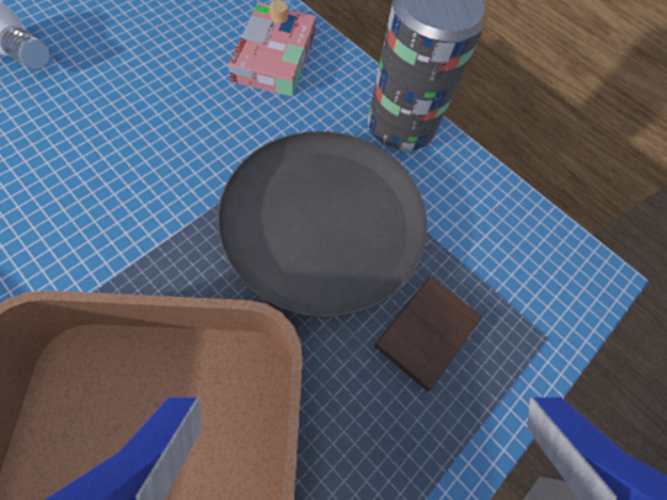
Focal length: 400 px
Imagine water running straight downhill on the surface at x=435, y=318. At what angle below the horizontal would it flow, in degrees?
0
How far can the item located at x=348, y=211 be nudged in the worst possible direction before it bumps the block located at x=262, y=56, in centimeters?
6.3
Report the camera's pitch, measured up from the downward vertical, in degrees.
25
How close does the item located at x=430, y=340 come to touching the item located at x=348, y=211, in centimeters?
1.3
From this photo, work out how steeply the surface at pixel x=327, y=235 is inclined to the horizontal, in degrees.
0
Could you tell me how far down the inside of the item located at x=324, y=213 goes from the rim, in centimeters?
1.6
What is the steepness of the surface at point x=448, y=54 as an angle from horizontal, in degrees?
90
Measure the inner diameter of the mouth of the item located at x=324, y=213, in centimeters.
16.0
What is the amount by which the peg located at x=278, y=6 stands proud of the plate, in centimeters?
1.1
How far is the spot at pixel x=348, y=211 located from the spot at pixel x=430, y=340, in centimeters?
12.1
